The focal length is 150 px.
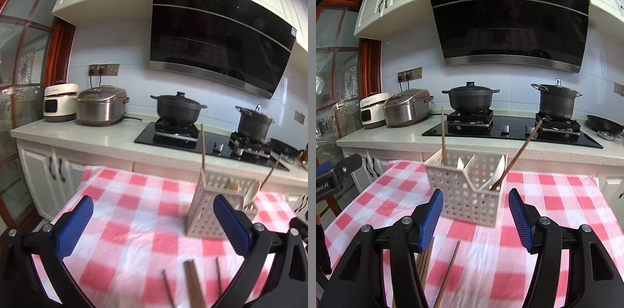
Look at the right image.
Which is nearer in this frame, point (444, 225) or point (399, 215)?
point (444, 225)

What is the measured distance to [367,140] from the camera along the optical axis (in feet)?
2.126

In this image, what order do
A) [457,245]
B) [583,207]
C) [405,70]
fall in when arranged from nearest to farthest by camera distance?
[457,245] < [583,207] < [405,70]

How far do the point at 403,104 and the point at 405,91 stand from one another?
0.142 m

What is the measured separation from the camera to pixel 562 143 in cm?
48.2

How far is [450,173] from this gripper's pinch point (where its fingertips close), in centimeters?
13.6

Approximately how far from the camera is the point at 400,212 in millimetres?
336

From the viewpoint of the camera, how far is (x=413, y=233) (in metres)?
0.071

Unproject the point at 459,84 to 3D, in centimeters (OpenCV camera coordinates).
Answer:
(-7.7, -50.7, 98.2)

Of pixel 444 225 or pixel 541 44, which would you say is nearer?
pixel 444 225

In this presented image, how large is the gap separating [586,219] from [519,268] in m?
0.223

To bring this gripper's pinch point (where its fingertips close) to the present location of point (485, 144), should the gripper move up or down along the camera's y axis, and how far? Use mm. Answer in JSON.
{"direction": "up", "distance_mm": 71}

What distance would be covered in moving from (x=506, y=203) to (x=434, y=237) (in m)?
0.202

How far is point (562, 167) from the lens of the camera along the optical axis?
450 millimetres

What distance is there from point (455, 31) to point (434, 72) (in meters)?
0.394

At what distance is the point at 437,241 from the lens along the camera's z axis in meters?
0.263

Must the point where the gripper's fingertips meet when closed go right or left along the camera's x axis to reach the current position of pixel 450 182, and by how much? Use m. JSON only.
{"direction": "left", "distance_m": 0.043}

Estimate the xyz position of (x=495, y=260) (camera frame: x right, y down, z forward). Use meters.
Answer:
(0.045, 0.199, 0.218)

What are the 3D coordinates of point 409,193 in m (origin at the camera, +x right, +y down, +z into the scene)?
(-0.187, 0.119, 0.413)

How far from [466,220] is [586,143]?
0.555m

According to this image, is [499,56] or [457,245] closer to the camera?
[457,245]

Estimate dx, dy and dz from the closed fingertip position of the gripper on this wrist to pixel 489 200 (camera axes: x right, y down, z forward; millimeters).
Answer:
(30, 45, 126)

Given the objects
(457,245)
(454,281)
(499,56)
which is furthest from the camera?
(499,56)

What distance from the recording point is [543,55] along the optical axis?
0.660m

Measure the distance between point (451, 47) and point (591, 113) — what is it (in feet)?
3.636

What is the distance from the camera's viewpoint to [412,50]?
92.3 cm

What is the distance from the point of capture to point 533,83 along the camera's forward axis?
0.616 metres
